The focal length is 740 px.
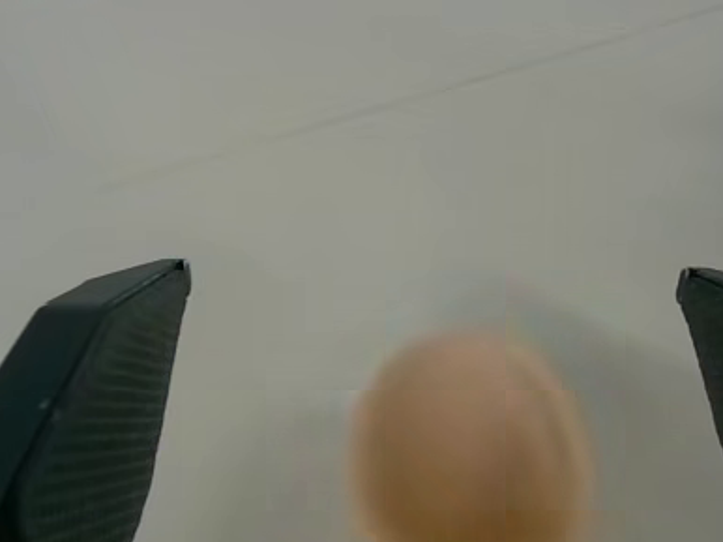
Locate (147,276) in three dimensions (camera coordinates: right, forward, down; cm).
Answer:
(-2.6, 9.0, 0.1)

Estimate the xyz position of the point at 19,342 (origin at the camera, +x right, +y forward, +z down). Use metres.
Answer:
(-0.032, 0.071, 0.007)

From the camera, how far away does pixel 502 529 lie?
0.112 m

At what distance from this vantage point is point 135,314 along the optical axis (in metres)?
0.082

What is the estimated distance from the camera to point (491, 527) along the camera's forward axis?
0.369 feet

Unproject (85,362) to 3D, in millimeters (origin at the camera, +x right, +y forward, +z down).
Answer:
(-25, 68, 8)

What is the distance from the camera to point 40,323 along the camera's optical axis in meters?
0.073

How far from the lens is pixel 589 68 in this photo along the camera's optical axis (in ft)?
0.842

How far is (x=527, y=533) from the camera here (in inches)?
4.32

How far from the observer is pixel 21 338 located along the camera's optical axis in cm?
7.2

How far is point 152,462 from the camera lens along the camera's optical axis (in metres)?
0.090

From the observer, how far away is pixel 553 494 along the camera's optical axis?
11.4 cm
